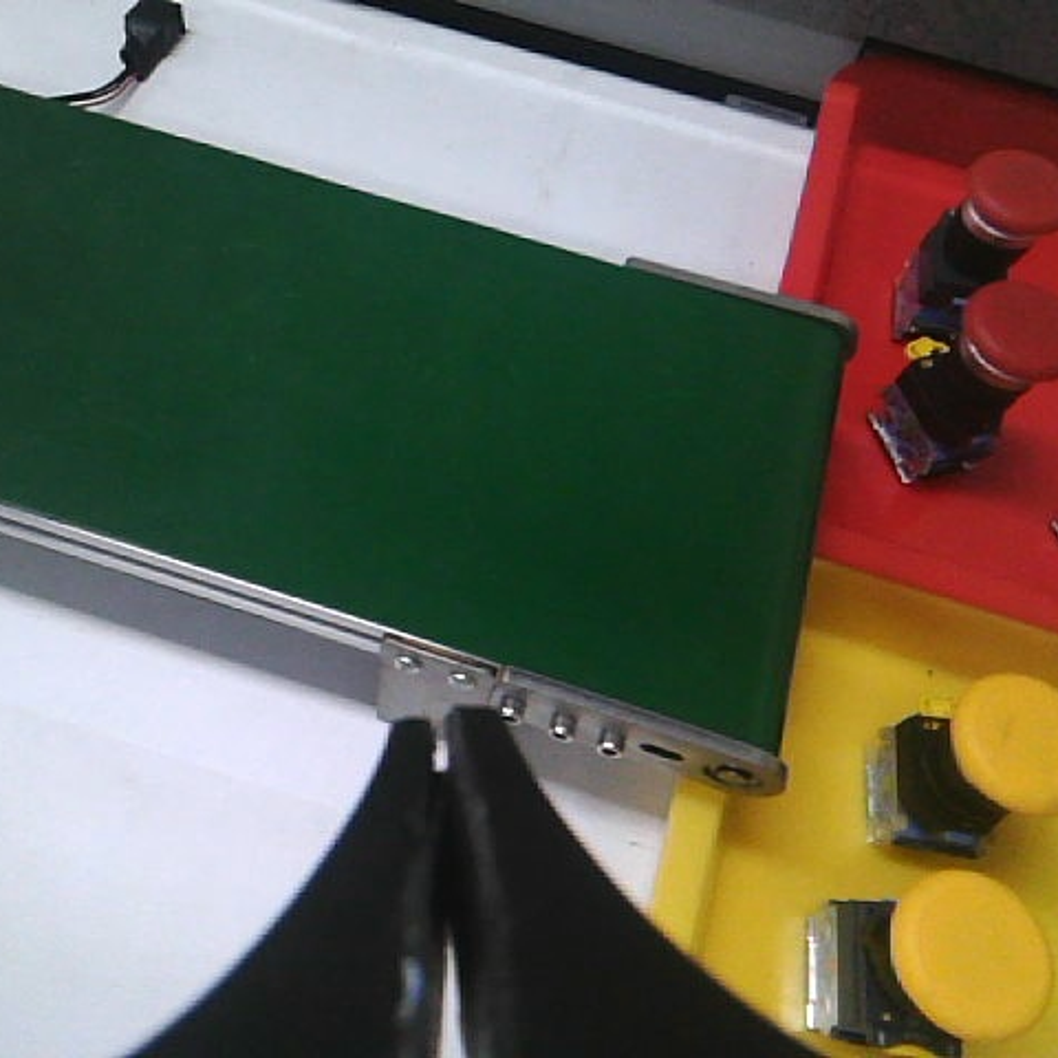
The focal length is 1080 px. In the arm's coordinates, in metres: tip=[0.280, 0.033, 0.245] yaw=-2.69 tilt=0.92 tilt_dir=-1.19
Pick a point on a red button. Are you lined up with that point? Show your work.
Red button: at (1023, 197)
Spot straight below the gripper: (394, 1041)
Gap right in the image ≈ 0.212 m
Gap up in the image ≈ 0.251 m
Image right, in the arm's axes = (cos(yaw), sin(yaw)) = (cos(-2.69), sin(-2.69)) = (-0.900, -0.436)
Image up, in the arm's axes = (-sin(yaw), cos(yaw)) = (0.436, -0.900)
Move = gap right * image right + gap up * image up = 0.212 * (-0.900, -0.436) + 0.251 * (0.436, -0.900) = (-0.081, -0.318) m
Goal = tip + move = (0.280, 0.033) + (-0.081, -0.318) = (0.199, -0.285) m
Distance to move = sqrt((-0.081)^2 + (-0.318)^2) = 0.328 m
Lined up (within 0.02 m)? 0.328 >= 0.02, so no
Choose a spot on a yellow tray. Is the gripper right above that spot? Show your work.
Yellow tray: at (754, 865)
Spot straight below the gripper: (394, 1041)
Gap right in the image ≈ 0.112 m
Gap up in the image ≈ 0.048 m
Image right, in the arm's axes = (cos(yaw), sin(yaw)) = (cos(-2.69), sin(-2.69)) = (-0.900, -0.436)
Image up, in the arm's axes = (-sin(yaw), cos(yaw)) = (0.436, -0.900)
Move = gap right * image right + gap up * image up = 0.112 * (-0.900, -0.436) + 0.048 * (0.436, -0.900) = (-0.080, -0.092) m
Goal = tip + move = (0.280, 0.033) + (-0.080, -0.092) = (0.200, -0.059) m
Distance to move = sqrt((-0.080)^2 + (-0.092)^2) = 0.122 m
Lined up (within 0.02 m)? 0.122 >= 0.02, so no
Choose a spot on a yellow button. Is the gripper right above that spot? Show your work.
Yellow button: at (968, 948)
Spot straight below the gripper: (394, 1041)
Gap right in the image ≈ 0.133 m
Gap up in the image ≈ 0.011 m
Image right, in the arm's axes = (cos(yaw), sin(yaw)) = (cos(-2.69), sin(-2.69)) = (-0.900, -0.436)
Image up, in the arm's axes = (-sin(yaw), cos(yaw)) = (0.436, -0.900)
Move = gap right * image right + gap up * image up = 0.133 * (-0.900, -0.436) + 0.011 * (0.436, -0.900) = (-0.115, -0.068) m
Goal = tip + move = (0.280, 0.033) + (-0.115, -0.068) = (0.165, -0.035) m
Distance to move = sqrt((-0.115)^2 + (-0.068)^2) = 0.134 m
Lined up (within 0.02 m)? 0.134 >= 0.02, so no
